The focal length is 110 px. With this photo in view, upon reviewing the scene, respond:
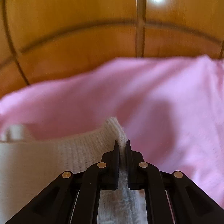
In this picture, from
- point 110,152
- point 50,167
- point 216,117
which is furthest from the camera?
point 216,117

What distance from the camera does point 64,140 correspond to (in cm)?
15.2

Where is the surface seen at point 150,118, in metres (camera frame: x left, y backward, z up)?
(-0.064, -0.180, -0.011)

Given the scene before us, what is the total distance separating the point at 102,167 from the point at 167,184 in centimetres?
4.6

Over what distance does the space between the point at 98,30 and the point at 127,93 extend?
0.195 meters

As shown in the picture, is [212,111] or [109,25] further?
[109,25]

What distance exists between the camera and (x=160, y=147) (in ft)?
0.492

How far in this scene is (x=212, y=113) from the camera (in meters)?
0.173

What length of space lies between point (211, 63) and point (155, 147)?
373mm

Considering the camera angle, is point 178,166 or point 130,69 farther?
point 130,69

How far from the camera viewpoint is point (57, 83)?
29.4 centimetres

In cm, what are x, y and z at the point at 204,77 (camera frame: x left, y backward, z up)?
(-24.7, -22.1, 9.7)

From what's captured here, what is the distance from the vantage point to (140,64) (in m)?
0.267

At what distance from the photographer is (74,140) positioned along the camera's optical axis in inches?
5.93

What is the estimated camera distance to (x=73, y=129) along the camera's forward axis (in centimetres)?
18.2

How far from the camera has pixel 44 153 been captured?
0.134 metres

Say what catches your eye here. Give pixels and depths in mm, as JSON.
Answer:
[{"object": "pink sheet", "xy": [195, 121], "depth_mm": 169}, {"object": "sweater", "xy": [31, 158], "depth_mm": 128}]

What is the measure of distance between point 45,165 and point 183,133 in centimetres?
21.8
